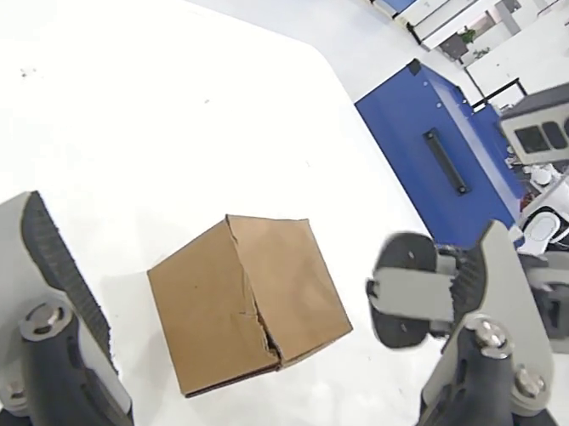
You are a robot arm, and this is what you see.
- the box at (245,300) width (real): 11 cm.
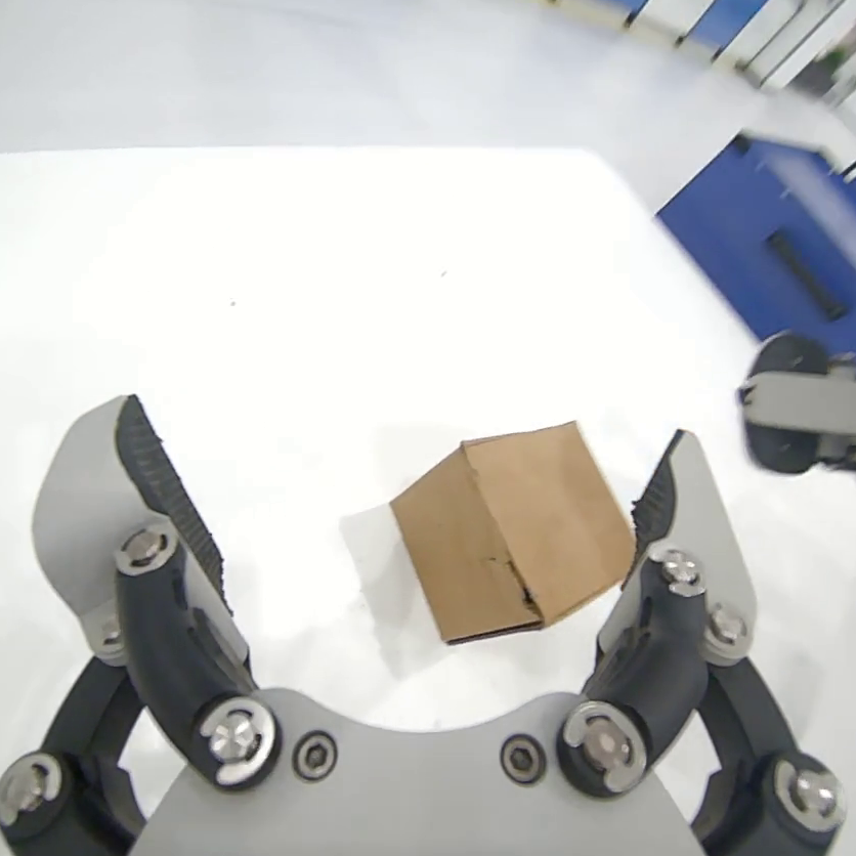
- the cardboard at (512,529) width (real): 11 cm.
